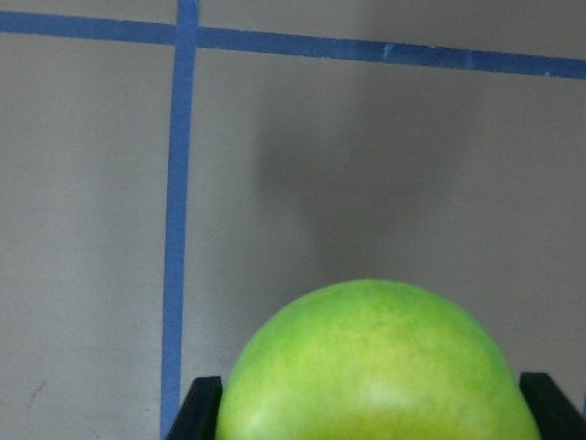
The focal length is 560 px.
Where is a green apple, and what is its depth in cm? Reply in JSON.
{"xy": [371, 380], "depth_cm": 12.6}
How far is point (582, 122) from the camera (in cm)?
29.6
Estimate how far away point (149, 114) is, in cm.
27.8
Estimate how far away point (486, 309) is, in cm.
30.9
